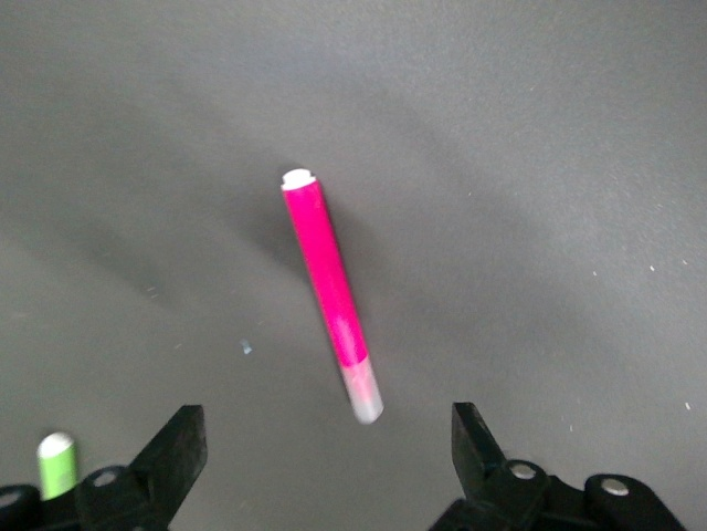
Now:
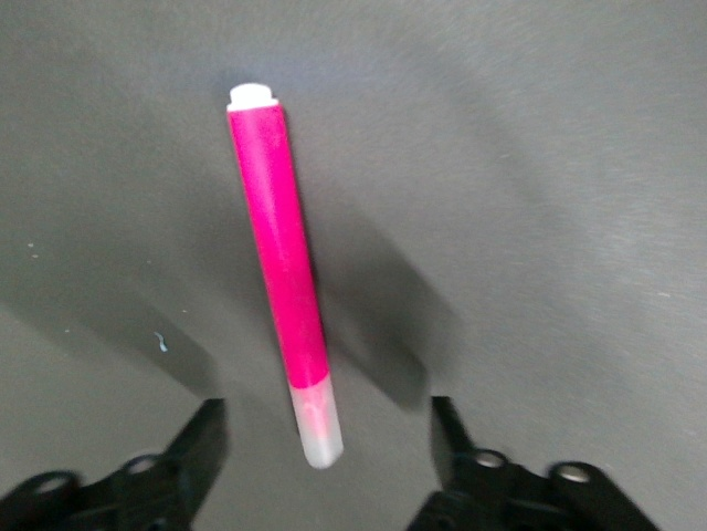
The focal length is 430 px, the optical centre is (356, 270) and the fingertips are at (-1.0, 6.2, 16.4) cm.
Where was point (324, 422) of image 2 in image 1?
[368, 389]
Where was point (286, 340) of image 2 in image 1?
[335, 334]
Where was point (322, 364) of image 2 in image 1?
[363, 348]
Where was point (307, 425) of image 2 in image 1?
[355, 393]
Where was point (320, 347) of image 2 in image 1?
[361, 336]
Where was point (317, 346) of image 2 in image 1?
[358, 336]
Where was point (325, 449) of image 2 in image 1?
[370, 410]
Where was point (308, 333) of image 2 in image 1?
[351, 327]
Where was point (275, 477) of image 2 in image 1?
[335, 435]
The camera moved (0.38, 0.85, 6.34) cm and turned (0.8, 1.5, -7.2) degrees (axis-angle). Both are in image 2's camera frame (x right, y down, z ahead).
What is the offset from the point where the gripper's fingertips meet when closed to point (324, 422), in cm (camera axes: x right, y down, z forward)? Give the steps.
In image 1: (368, 389)
Lens distortion: small
Corrected for the turn = (368, 389) rotated by (-0.8, -1.5, 7.2) degrees = (341, 395)
Parallax in y = 395 − 422 = -27 px
Pixels from centre = 395 − 270 = 125 px
Depth = (focal length × move down − pixels from centre × move ahead) / parallax = (430 × 0.85 − 125 × 6.34) / (-27) = (365.5 − 792.5) / (-27) = -427 / (-27) = 15.8 cm
Right of the camera = (x − centre x) × depth / focal length = (324 − 356) × 15.8 / 430 = -1.2 cm
Down from the camera = (y − centre y) × depth / focal length = (422 − 270) × 15.8 / 430 = 5.6 cm
Offset = (right, down, depth) − fingertips = (-1.2, 5.6, 15.8) − (-1.0, 6.2, 16.4) = (-0.2, -0.6, -0.6) cm
Is that point where the fingertips would close? yes
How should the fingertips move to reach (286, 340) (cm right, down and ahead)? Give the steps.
In image 1: (335, 334)
Lens distortion: small
Corrected for the turn = (335, 334) rotated by (-0.8, -1.5, 7.2) degrees = (315, 336)
Parallax in x = 315 − 286 = 29 px
Pixels from centre = 315 − 356 = -41 px
Depth = (focal length × move right − pixels from centre × move ahead) / parallax = (430 × 0.38 − (-41) × 6.34) / 29 = (163.4 − (-259.94)) / 29 = 423.34 / 29 = 14.6 cm
Right of the camera = (x − centre x) × depth / focal length = (286 − 356) × 14.6 / 430 = -2.4 cm
Down from the camera = (y − centre y) × depth / focal length = (340 − 270) × 14.6 / 430 = 2.4 cm
Offset = (right, down, depth) − fingertips = (-2.4, 2.4, 14.6) − (-1.0, 6.2, 16.4) = (-1.4, -3.8, -1.8) cm
Is that point where the fingertips would close? no
